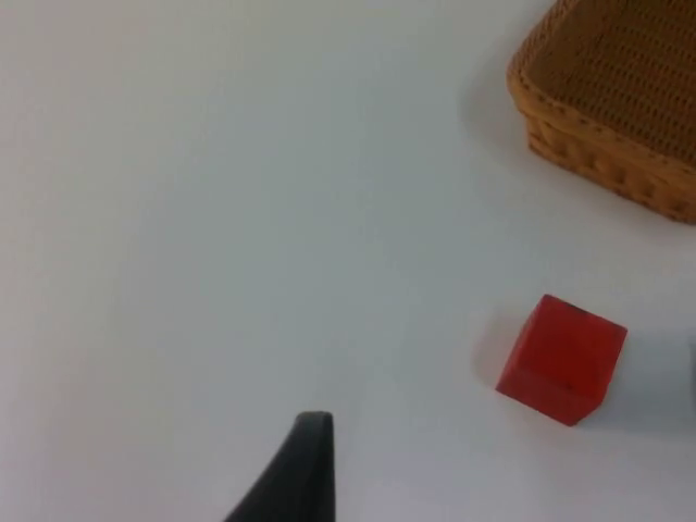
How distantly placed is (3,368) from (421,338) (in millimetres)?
253

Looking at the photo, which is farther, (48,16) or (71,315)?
(48,16)

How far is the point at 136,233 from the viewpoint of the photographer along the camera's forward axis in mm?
450

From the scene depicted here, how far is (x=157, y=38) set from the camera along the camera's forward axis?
537 millimetres

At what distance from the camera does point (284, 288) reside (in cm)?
43.3

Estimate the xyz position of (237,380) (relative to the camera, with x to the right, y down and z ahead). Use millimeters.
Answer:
(-69, 65, 403)

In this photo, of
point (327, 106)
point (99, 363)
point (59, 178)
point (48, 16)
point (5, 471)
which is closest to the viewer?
point (5, 471)

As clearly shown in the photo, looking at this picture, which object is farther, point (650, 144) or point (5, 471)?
point (650, 144)

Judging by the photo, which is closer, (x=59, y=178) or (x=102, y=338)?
(x=102, y=338)

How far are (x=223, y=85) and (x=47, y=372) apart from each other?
0.25 meters

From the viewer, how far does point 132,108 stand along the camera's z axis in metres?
0.50

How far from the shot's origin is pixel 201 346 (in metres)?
0.41

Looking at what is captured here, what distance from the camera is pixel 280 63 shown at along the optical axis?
20.77 inches

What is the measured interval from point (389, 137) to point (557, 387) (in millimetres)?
227

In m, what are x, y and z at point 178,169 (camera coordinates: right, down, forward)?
(-0.123, -0.074, 0.476)

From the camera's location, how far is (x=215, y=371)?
40.5 centimetres

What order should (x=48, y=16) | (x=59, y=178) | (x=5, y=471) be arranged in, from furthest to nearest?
(x=48, y=16), (x=59, y=178), (x=5, y=471)

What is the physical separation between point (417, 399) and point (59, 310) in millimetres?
229

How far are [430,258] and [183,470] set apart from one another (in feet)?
0.66

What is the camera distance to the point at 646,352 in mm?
418

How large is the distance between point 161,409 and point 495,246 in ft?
0.78

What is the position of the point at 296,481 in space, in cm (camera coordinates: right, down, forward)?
(-0.7, 2.8, 8.9)

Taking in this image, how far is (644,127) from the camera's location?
0.49 metres
